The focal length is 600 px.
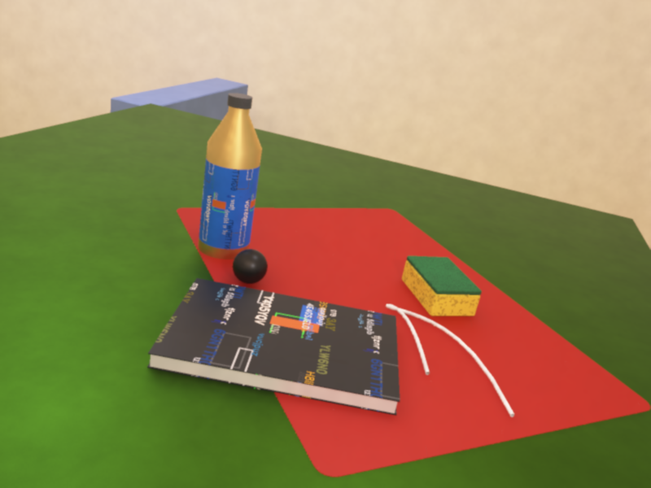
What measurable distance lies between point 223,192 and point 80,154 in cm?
46.3

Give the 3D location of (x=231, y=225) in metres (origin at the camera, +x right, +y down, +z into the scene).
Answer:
(-0.121, -0.024, 0.778)

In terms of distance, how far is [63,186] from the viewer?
36.84 inches

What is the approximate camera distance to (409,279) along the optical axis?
2.636 feet

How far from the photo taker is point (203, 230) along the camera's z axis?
2.595ft

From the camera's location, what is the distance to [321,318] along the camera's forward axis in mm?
665

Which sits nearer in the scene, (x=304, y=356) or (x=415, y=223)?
(x=304, y=356)

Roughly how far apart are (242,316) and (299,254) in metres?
0.224

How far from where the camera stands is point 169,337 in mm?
582

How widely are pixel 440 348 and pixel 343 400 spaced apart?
0.553 ft

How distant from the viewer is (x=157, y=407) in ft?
1.687

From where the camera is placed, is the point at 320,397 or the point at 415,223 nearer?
the point at 320,397

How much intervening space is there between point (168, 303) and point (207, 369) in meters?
0.140

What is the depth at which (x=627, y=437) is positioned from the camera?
0.588 metres

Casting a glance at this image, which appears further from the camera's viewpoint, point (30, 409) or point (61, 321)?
point (61, 321)

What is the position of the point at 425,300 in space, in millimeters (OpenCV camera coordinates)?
(125, 71, 759)

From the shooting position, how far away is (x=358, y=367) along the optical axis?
0.590m

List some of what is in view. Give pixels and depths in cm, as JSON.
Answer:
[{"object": "sponge", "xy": [441, 286], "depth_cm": 74.3}, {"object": "book", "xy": [282, 346], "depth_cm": 60.2}, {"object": "bottle", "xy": [230, 182], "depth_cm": 75.4}]
